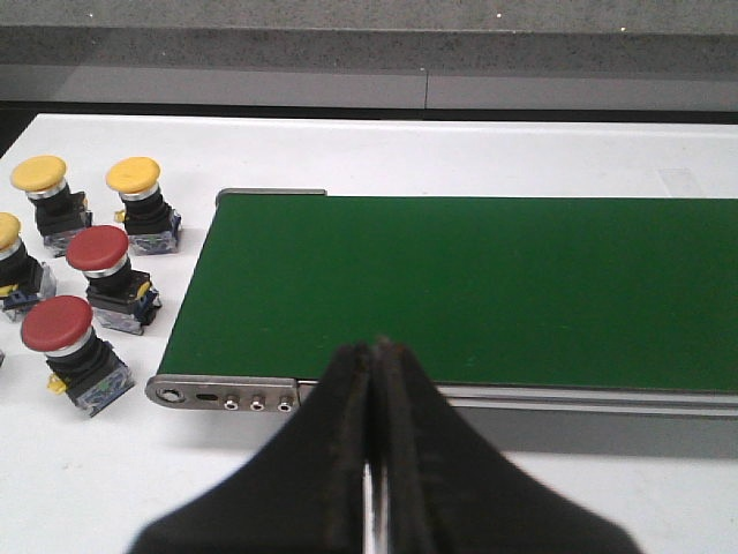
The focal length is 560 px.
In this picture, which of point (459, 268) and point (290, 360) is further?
point (459, 268)

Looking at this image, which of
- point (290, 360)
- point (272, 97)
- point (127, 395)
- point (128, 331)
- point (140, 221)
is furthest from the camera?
point (272, 97)

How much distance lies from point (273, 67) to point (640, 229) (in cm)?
36.7

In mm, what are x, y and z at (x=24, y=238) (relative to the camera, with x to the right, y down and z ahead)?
(-287, -11, 475)

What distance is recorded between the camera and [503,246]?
0.364 m

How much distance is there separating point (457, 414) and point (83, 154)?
1.864 ft

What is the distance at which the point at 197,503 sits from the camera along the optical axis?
0.204 ft

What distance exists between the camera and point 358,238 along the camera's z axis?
37.2 centimetres

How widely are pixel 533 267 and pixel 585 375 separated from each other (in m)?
0.078

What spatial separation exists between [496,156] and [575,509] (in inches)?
19.93

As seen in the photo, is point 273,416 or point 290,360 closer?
point 290,360

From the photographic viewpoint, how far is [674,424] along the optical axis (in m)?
0.350

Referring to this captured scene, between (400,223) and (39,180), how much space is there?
10.31 inches

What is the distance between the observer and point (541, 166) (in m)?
0.530

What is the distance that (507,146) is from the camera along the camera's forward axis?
554 millimetres

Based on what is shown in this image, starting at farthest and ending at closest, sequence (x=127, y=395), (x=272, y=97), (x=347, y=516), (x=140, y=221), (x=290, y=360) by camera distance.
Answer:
1. (x=272, y=97)
2. (x=140, y=221)
3. (x=127, y=395)
4. (x=290, y=360)
5. (x=347, y=516)

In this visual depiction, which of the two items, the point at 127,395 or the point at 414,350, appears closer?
the point at 414,350

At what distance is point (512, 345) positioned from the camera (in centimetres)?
31.1

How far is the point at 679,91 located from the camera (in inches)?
21.81

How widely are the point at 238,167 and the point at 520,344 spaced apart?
0.333 meters

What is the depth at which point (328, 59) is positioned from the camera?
54.3 centimetres

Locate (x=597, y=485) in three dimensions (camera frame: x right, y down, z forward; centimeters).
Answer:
(13.0, 13.3, 32.5)

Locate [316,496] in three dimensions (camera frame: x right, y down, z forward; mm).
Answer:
(-6, 27, 64)
